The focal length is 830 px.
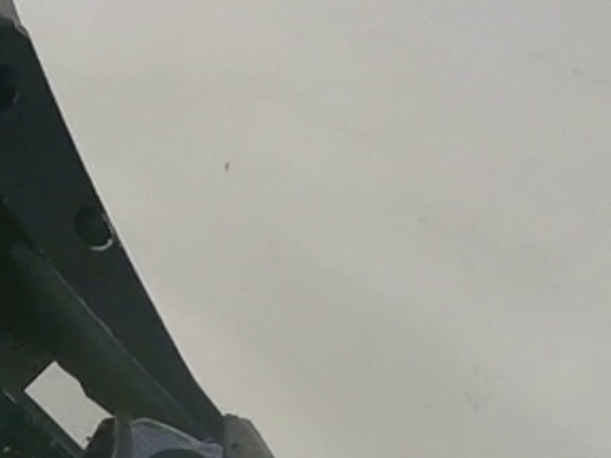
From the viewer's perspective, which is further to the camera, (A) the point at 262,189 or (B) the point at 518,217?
(A) the point at 262,189

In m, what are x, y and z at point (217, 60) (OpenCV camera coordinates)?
(-0.066, -0.122, 0.621)

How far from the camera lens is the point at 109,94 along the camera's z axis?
0.625m

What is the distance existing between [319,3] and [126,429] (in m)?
0.540

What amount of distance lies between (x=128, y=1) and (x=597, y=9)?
0.343 m

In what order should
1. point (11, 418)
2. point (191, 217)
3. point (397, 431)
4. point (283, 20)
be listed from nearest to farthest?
1. point (11, 418)
2. point (397, 431)
3. point (191, 217)
4. point (283, 20)

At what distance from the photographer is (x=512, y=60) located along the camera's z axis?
571 millimetres

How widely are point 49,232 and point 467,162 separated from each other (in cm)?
40.6

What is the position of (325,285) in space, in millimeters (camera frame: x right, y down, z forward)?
(11, 34, 502)

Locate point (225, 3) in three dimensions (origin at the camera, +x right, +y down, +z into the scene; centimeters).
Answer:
(-6.2, -17.0, 65.3)

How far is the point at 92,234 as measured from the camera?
16.3 cm

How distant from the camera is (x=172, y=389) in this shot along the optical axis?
0.546ft

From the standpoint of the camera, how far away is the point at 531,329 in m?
0.465

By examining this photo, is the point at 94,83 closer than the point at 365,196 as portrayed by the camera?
No

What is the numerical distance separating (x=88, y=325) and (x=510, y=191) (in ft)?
1.275

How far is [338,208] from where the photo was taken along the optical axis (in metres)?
0.531

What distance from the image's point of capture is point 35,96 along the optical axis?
15.2cm

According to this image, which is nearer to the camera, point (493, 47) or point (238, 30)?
point (493, 47)

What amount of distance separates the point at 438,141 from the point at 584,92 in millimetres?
91

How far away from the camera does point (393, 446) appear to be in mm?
439

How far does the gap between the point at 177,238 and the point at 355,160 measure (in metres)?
0.125

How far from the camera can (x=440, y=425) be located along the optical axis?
0.442 metres

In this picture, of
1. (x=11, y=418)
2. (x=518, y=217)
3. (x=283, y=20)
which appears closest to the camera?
(x=11, y=418)
